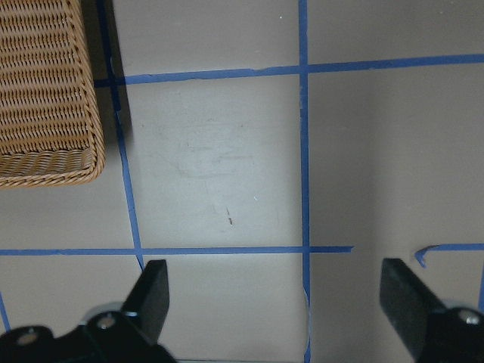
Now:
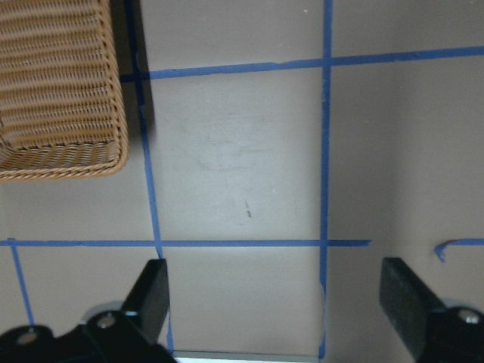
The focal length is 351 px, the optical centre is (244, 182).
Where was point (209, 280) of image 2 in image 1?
[190, 288]
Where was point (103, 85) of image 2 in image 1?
[76, 90]
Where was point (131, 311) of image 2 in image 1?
on the gripper
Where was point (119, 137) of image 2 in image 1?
[94, 143]
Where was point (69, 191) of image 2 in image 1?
[45, 199]
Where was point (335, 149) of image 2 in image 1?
[316, 155]
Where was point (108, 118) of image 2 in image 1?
[83, 124]
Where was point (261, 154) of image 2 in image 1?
[241, 160]
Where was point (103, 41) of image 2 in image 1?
[75, 46]
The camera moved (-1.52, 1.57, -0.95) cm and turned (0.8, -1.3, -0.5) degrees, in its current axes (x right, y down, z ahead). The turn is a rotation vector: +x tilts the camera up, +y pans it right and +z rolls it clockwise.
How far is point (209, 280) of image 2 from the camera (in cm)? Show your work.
Same point in image 1: (190, 288)
Lens distortion: small
Without the rotation = (190, 288) rotated by (-0.8, 1.3, 0.5) degrees = (197, 293)
Shift in y = 293 - 280 = 13 px
Pixels from centre = 293 - 182 = 111 px
Depth = (focal length × move down - pixels from centre × move ahead) / shift = (351 × 1.57 - 111 × (-0.95)) / 13 = (551.07 - (-105.45)) / 13 = 656.52 / 13 = 50.5 cm
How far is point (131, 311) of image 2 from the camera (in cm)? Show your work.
Same point in image 1: it moves with the camera, so can't triangulate
Estimated depth ≈ 10.0 cm
